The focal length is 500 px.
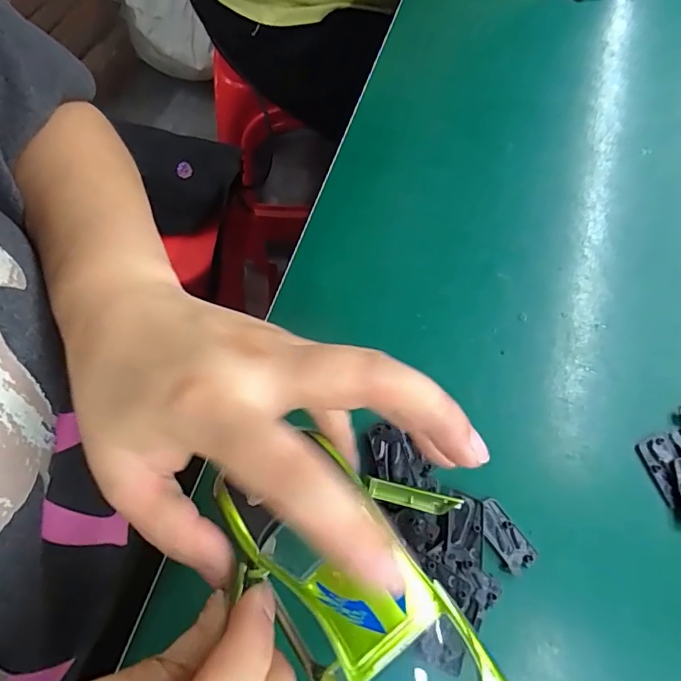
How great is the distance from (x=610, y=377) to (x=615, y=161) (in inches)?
6.33

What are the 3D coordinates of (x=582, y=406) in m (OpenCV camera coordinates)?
(0.128, 0.035, 0.275)

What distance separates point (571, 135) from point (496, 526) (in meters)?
0.27

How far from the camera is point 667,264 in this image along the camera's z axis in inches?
12.44

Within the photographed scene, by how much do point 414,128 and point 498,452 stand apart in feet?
0.79

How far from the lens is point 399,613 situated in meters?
0.16

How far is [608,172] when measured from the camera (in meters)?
0.34

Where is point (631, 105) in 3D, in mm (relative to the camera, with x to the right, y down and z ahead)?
(211, -172, 371)

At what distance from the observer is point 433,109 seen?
1.217ft

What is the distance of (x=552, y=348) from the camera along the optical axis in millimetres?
288

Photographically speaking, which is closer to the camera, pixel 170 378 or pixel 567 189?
pixel 170 378

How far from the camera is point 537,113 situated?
0.36 meters

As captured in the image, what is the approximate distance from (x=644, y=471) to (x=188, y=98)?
1395 mm

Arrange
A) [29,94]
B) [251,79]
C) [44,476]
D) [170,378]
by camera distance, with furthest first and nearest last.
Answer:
1. [251,79]
2. [29,94]
3. [44,476]
4. [170,378]

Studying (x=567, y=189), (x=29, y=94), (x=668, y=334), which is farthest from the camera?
(x=567, y=189)

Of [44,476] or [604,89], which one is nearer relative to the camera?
[44,476]

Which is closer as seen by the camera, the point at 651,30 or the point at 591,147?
the point at 591,147

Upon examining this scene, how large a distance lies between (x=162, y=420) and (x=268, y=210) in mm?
890

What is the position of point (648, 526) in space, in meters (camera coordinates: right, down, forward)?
(0.147, 0.089, 0.254)

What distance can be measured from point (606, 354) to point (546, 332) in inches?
1.31

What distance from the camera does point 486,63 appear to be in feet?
1.26

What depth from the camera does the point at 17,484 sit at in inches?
7.35

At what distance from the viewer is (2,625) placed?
0.19 meters
